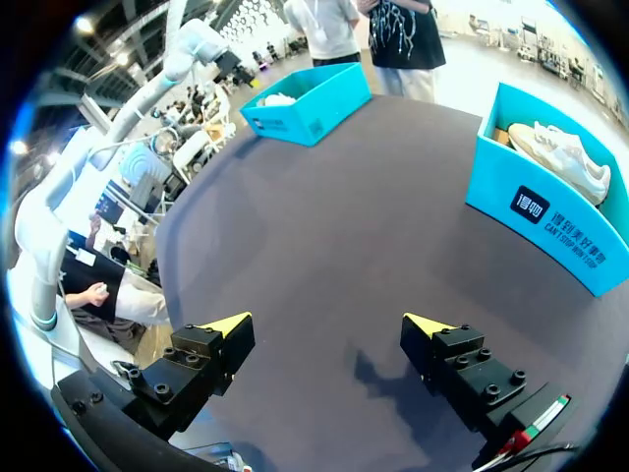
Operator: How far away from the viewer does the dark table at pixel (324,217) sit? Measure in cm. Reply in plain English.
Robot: Seen from the camera, the dark table at pixel (324,217) lies at a depth of 39.3 centimetres.
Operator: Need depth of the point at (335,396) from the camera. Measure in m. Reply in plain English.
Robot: The point at (335,396) has a depth from the camera of 0.237 metres.
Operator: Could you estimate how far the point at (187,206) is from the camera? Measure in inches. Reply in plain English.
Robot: The point at (187,206) lies at roughly 27.1 inches from the camera.
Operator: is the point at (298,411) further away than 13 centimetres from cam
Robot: Yes
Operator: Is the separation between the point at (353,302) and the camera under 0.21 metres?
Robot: No
